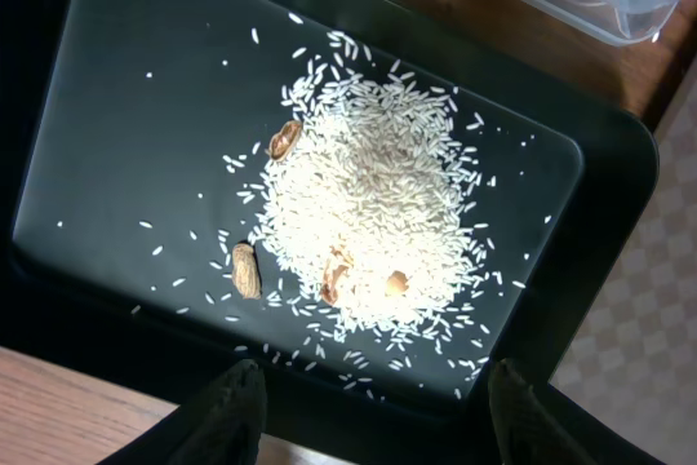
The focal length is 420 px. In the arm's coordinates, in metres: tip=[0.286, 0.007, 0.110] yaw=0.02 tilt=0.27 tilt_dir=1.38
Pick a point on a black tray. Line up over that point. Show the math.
Black tray: at (158, 355)
Spot straight below the gripper: (360, 259)
Offset right in the image ≈ -0.096 m
Offset up in the image ≈ -0.045 m
Image right, in the arm's axes = (cos(yaw), sin(yaw)) = (cos(0.02), sin(0.02)) = (1.000, 0.020)
Image up, in the arm's axes = (-sin(yaw), cos(yaw)) = (-0.020, 1.000)
Move = offset right × image right + offset up × image up = -0.096 × (1.000, 0.020) + (-0.045) × (-0.020, 1.000) = (-0.095, -0.047) m
Target = tip + move = (0.286, 0.007) + (-0.095, -0.047) = (0.191, -0.040) m
Length of the move = √((-0.095)² + (-0.047)²) = 0.106 m
Lined up to begin with (within 0.02 m)? 0.106 ≥ 0.02, so no
